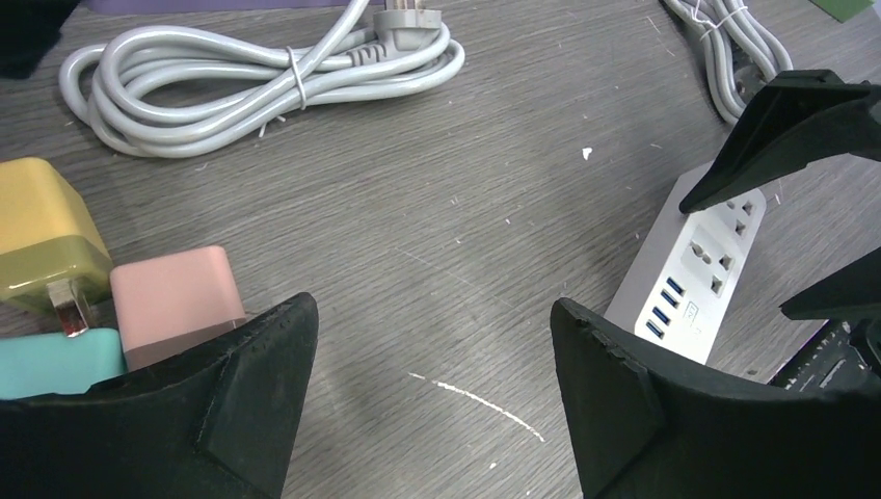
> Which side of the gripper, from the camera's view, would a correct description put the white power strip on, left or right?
right
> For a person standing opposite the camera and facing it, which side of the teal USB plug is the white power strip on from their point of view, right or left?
left
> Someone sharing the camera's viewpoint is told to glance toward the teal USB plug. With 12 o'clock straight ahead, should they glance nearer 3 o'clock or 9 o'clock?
9 o'clock
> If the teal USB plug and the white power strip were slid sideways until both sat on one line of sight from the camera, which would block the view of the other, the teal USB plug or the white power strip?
the teal USB plug
